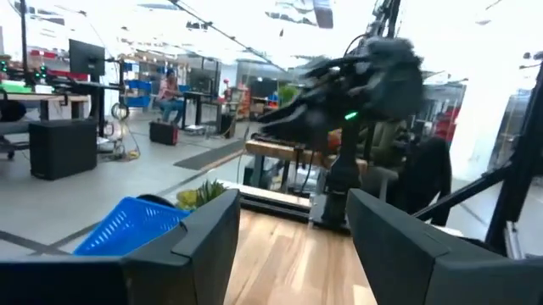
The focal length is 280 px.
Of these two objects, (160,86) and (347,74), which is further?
(160,86)

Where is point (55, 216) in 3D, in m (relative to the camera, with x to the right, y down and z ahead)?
(-1.759, 0.497, 2.193)

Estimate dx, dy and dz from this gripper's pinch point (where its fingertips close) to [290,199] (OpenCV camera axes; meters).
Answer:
(0.041, 0.114, 0.714)

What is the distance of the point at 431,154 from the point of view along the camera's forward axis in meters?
1.555

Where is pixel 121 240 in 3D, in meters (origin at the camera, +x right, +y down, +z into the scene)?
(-0.246, 0.138, 0.442)

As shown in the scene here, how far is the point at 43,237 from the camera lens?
6.276 feet

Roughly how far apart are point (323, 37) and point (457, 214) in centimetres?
351.6

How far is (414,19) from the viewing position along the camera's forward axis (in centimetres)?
420.4

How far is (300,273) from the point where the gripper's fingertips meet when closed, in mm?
446

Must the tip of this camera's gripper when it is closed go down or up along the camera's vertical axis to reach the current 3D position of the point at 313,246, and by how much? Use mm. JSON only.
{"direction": "down", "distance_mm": 183}

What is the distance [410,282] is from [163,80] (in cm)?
584.2

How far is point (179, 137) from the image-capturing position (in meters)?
5.400

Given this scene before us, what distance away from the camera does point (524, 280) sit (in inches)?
1.60

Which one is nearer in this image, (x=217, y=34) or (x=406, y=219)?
(x=406, y=219)

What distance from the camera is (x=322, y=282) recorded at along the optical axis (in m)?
0.487

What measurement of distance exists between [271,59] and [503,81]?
11.878 ft

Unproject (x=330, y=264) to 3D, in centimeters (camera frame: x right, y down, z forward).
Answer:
(11.4, 21.9, 54.6)

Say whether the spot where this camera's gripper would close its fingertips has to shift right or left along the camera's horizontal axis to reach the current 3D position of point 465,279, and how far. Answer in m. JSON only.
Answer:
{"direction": "right", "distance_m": 0.026}

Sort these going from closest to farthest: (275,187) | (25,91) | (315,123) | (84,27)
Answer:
(315,123)
(275,187)
(25,91)
(84,27)

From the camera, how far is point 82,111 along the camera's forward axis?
3612 millimetres

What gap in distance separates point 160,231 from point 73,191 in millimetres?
2848

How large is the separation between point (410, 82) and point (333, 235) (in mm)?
424

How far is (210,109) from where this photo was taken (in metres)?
5.661

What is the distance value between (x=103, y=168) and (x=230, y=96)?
2694 millimetres

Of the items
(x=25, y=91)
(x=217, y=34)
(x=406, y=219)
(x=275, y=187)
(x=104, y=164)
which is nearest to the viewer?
(x=406, y=219)

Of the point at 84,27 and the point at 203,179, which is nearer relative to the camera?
the point at 203,179

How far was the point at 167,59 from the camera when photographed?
5.240 m
